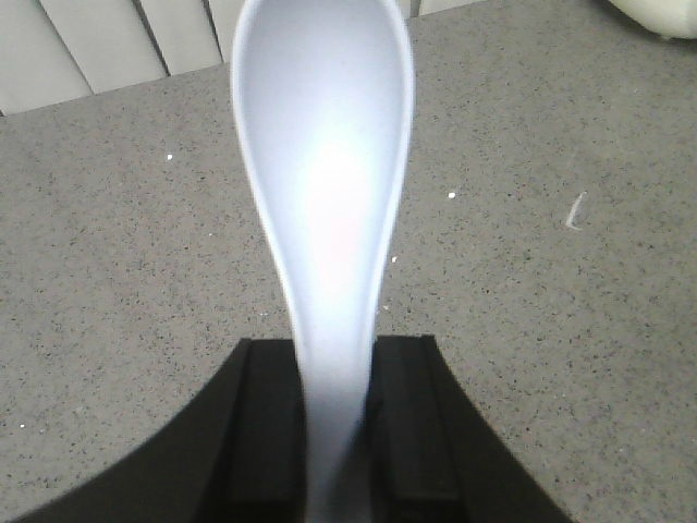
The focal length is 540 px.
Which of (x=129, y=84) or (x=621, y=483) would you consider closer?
(x=621, y=483)

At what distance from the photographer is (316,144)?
0.376 feet

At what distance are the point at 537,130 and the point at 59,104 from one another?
0.49m

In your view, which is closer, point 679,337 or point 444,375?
point 444,375

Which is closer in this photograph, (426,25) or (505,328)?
(505,328)

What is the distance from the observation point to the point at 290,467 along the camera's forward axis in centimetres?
7.5

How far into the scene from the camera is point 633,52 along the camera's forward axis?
1.854ft

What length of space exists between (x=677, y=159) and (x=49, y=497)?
22.05 inches

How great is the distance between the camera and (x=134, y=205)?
492mm

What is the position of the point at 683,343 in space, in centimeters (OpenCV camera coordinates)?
(24.6, 7.3, 38.3)

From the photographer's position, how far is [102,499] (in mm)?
64

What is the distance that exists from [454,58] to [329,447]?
55.3cm

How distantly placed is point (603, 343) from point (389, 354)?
1.122ft

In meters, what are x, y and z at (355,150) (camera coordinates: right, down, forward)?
(0.004, -0.019, 0.114)

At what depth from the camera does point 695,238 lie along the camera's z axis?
1.417ft

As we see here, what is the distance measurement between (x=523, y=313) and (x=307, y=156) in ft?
1.09

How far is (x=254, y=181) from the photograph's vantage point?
105mm

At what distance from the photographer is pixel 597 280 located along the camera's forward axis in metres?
0.42

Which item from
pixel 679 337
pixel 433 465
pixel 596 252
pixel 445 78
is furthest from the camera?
pixel 445 78

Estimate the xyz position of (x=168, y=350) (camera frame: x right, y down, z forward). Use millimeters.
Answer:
(-126, 83, 408)

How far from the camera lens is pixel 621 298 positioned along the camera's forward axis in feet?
1.33

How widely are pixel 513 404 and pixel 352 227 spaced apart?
0.991 feet

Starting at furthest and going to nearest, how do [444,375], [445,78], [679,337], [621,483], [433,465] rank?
1. [445,78]
2. [679,337]
3. [621,483]
4. [444,375]
5. [433,465]
